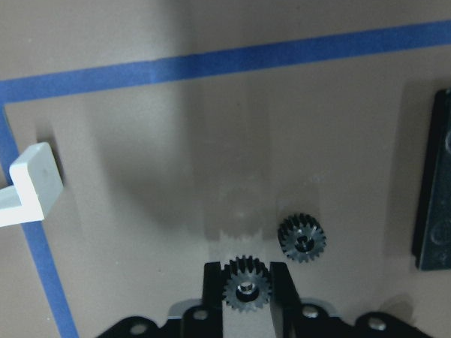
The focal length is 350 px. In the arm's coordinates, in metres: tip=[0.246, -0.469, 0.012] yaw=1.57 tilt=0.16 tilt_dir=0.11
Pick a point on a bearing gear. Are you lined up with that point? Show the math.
Bearing gear: at (302, 238)
Where the gripper would land: (245, 283)
Error right in the picture ~ 0.029 m
Error up in the picture ~ 0.015 m
Picture right, in the arm's axes = (cos(yaw), sin(yaw)) = (cos(1.57), sin(1.57)) = (0.001, 1.000)
Picture up, in the arm's axes = (-sin(yaw), cos(yaw)) = (-1.000, 0.001)
Move = error right * picture right + error up * picture up = 0.029 * (0.001, 1.000) + 0.015 * (-1.000, 0.001) = (-0.015, 0.029) m
Goal = tip + move = (0.246, -0.469) + (-0.015, 0.029) = (0.231, -0.440) m
Length of the move = sqrt((-0.015)**2 + 0.029**2) = 0.033 m
Lined up (within 0.02 m)? 0.033 >= 0.02, so no
